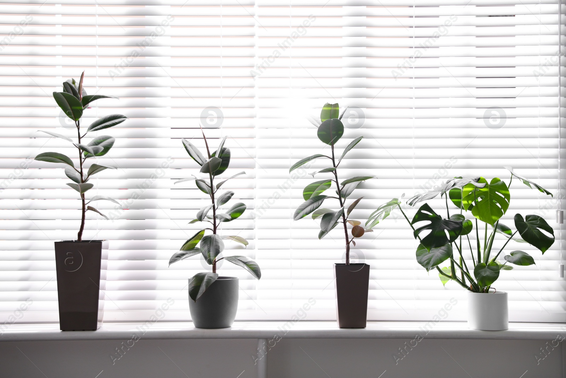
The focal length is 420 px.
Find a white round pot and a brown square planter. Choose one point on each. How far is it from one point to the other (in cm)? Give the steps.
White round pot: at (488, 311), depth ≈ 141.0 cm
Brown square planter: at (81, 283), depth ≈ 141.1 cm
Difference across the image ≈ 136.3 cm
Depth difference = 141.1 − 141.0 = 0.1 cm
Distance = √(difference across the image² + depth difference²) = √(136.3² + 0.1²) = 136.3 cm
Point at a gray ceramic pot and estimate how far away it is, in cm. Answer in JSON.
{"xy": [216, 304], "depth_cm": 141.4}
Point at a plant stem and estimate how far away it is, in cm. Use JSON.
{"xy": [81, 181], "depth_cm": 142.4}
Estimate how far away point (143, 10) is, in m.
1.634
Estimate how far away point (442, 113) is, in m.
1.625
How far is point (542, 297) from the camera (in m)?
1.579
